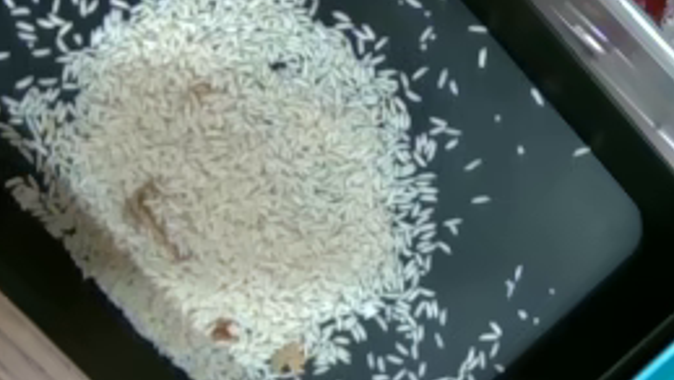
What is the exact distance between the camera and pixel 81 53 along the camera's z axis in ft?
1.017

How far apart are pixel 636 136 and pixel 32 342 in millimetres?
236

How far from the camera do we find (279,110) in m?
0.311

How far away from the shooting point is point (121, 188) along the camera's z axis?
31.5 centimetres

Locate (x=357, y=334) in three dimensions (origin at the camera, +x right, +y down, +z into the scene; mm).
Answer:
(9, 54, 320)

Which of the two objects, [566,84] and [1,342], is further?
[1,342]

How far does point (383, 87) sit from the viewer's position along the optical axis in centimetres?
31.0

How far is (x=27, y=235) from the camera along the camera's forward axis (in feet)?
1.037

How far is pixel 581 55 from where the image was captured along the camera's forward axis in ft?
0.981

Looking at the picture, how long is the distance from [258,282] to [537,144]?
0.116m

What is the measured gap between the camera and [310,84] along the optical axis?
310 millimetres

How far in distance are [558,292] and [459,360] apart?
4.6cm

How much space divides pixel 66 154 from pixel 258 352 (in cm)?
10.0

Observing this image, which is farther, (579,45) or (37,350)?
(37,350)

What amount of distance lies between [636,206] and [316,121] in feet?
0.413

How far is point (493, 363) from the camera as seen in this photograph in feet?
1.056

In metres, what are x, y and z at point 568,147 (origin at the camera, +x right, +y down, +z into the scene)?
(0.088, -0.016, 0.312)

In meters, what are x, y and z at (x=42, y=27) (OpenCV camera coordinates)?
(-0.102, -0.057, 0.309)

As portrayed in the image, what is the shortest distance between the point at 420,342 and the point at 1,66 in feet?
0.594

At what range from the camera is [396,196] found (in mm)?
314
